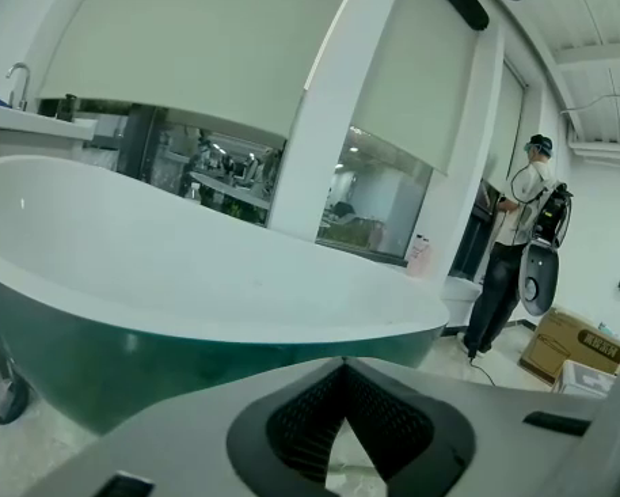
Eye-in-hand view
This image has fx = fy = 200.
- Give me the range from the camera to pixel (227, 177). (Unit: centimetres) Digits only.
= 123.1
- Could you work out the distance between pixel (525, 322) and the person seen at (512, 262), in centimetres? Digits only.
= 198.6
